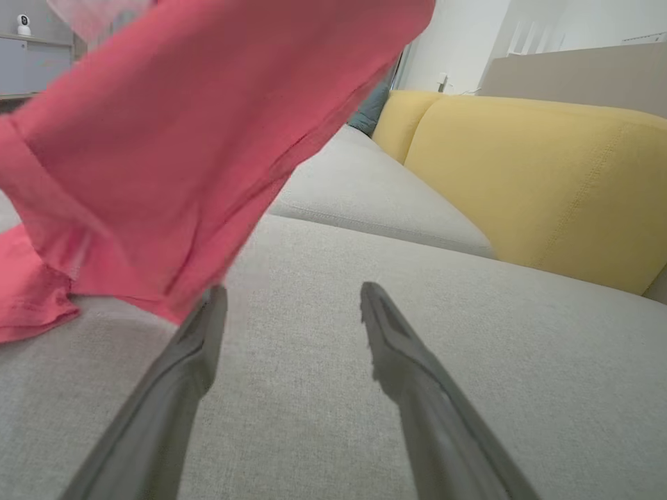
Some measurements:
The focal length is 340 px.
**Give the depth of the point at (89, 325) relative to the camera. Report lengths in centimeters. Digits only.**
24

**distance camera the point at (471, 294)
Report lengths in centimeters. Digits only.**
43

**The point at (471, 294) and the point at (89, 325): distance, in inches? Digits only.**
16

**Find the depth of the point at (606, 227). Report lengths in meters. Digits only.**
0.73

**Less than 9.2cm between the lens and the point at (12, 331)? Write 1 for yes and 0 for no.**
0

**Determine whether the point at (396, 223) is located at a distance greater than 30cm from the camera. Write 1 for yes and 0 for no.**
1

